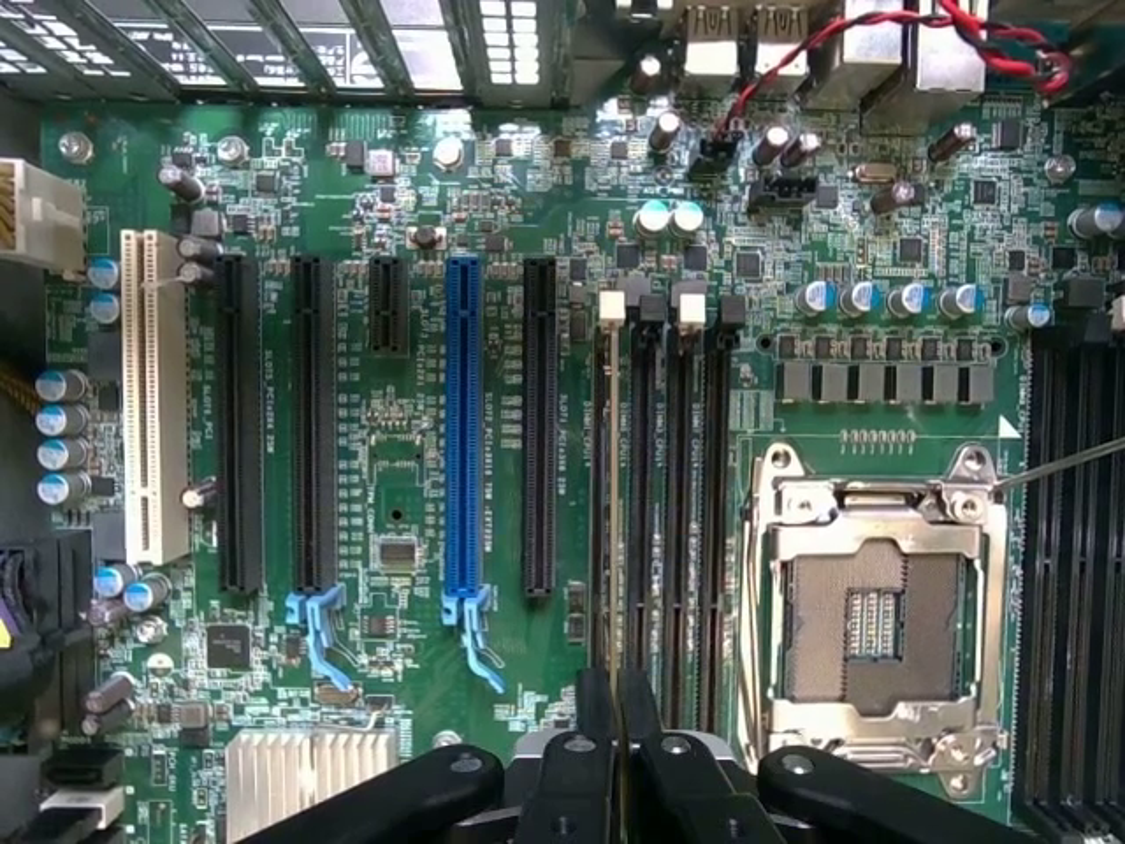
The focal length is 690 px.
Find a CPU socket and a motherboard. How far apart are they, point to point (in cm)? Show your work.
CPU socket: pixel (872, 596), depth ≈ 19.8 cm
Motherboard: pixel (454, 408), depth ≈ 18.8 cm
Gap in the image plane ≈ 13.0 cm
Depth gap = 19.8 − 18.8 = 1.0 cm
Straight-line distance = √(gap in the image plane² + depth gap²) = √(13.0² + 1.0²) = 13.0 cm
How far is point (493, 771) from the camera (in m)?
0.091
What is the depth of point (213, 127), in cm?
18.9
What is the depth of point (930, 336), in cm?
19.7
